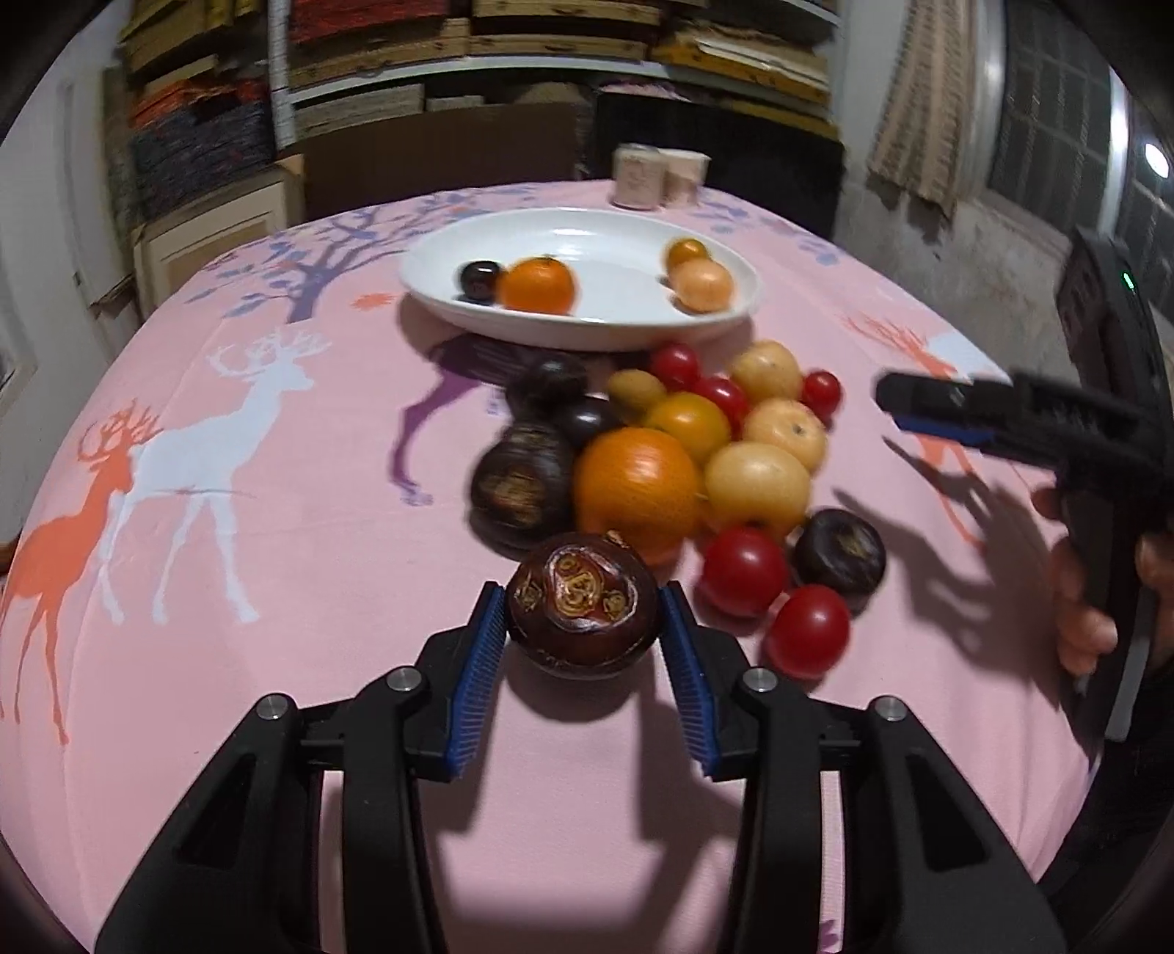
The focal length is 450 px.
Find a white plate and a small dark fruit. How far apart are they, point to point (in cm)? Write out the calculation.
White plate: at (609, 240), depth ~ 37.0 cm
Small dark fruit: at (580, 597), depth ~ 10.7 cm
Difference across the image ~ 25.2 cm
Depth difference = 37.0 - 10.7 = 26.3 cm
Straight-line distance = sqrt(difference across the image**2 + depth difference**2) = sqrt(25.2**2 + 26.3**2) = 36.4 cm
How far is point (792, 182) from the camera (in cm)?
121.5
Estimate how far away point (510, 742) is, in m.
0.116
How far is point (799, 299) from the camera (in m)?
0.343
